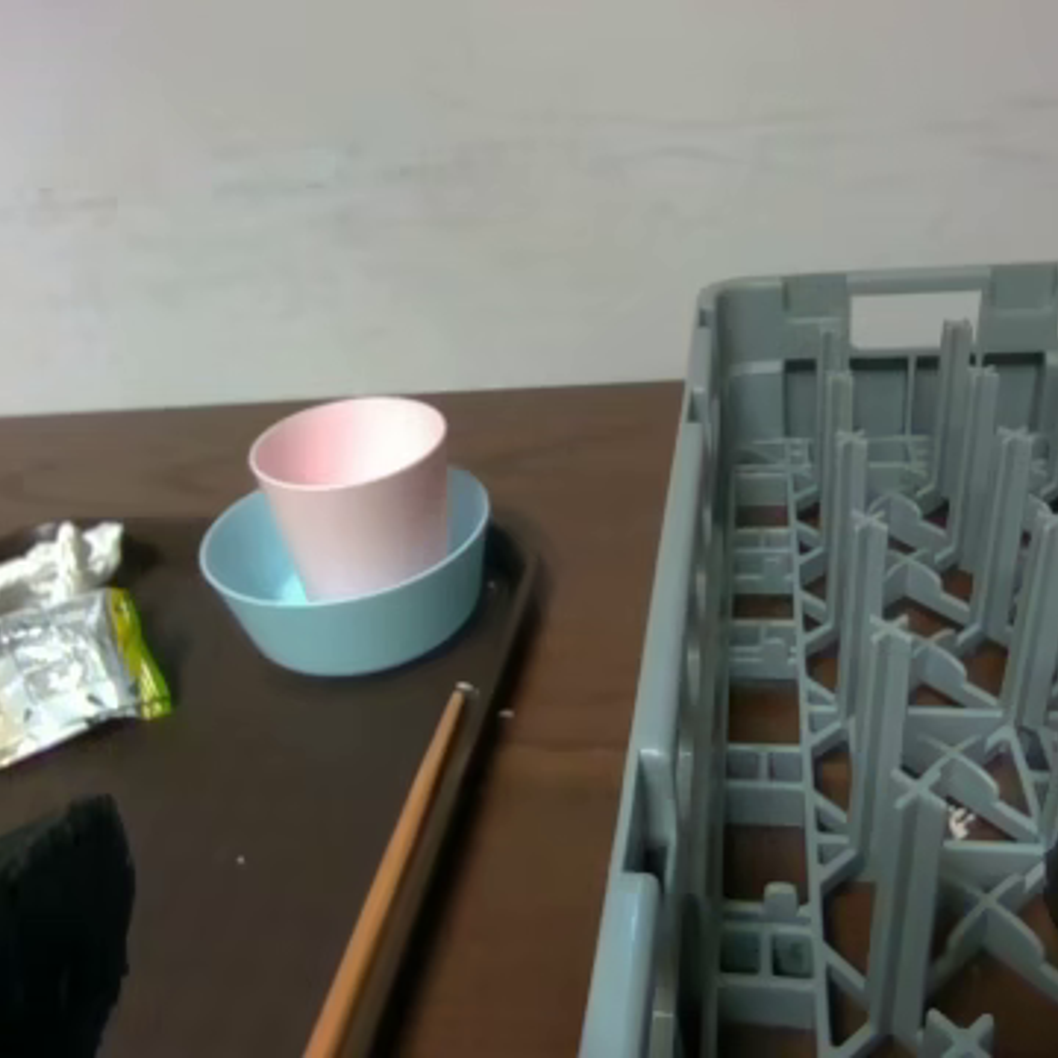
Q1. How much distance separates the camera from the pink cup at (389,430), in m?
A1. about 0.388 meters

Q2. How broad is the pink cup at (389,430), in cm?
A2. about 6.5 centimeters

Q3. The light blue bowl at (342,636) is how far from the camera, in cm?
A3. about 36.0 centimeters

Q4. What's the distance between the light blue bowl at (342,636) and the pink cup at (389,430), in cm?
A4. about 8.6 centimeters

